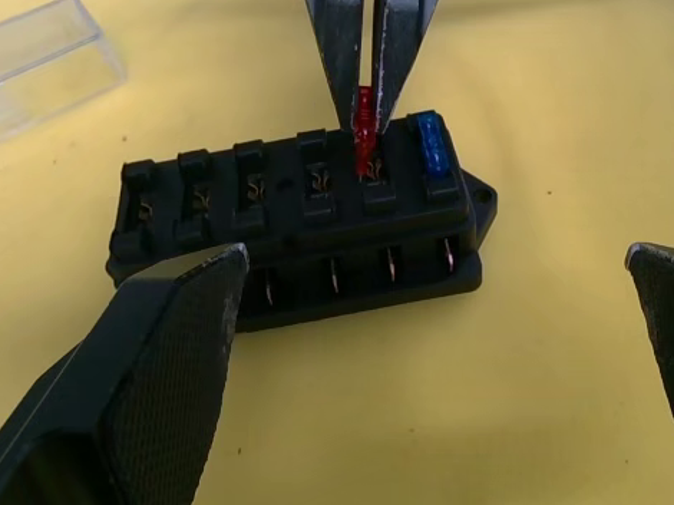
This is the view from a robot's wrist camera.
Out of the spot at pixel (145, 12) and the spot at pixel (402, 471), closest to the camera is the spot at pixel (402, 471).
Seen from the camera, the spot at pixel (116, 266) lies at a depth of 14 cm.
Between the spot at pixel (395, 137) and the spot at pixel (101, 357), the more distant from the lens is the spot at pixel (395, 137).
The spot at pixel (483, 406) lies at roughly 14 cm from the camera.
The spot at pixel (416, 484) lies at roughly 13 cm from the camera.
